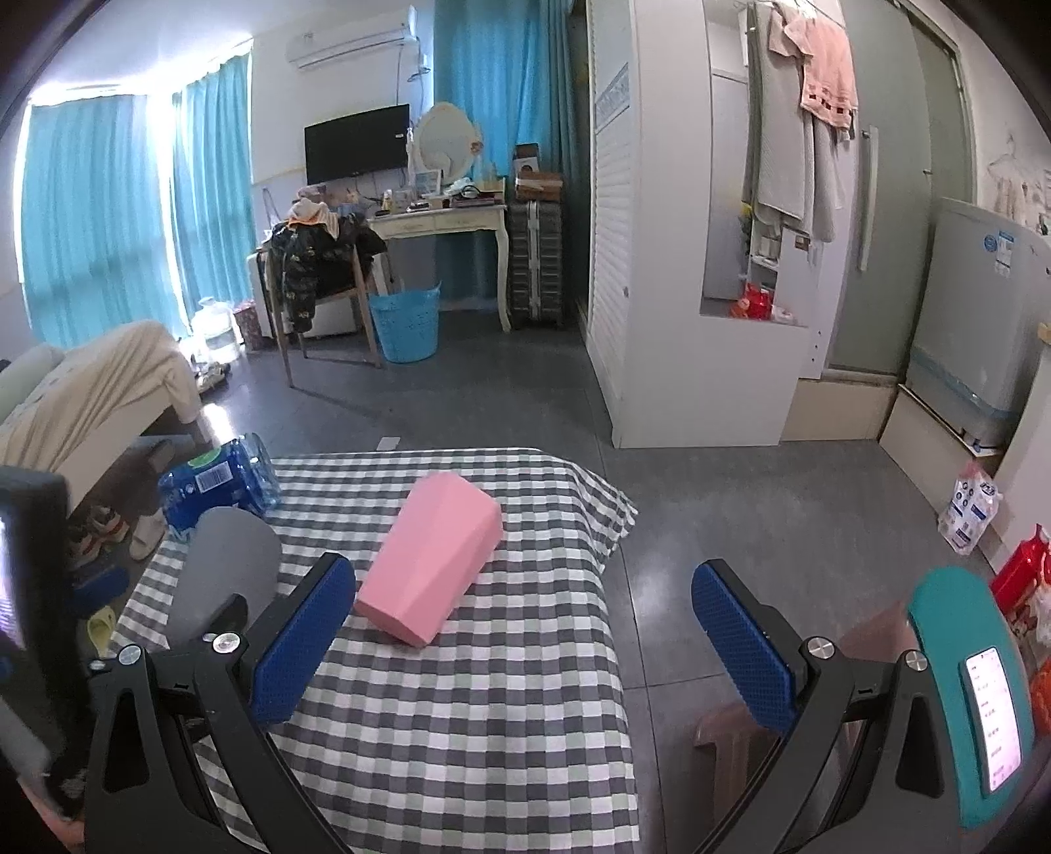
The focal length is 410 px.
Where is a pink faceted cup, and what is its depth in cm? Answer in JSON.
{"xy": [431, 558], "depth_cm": 21.3}
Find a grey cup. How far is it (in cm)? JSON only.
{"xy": [219, 573], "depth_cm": 18.1}
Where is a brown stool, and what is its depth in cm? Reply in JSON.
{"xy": [728, 743], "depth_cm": 44.5}
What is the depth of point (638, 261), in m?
0.924
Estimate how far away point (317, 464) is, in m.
0.367
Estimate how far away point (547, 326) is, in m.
2.226
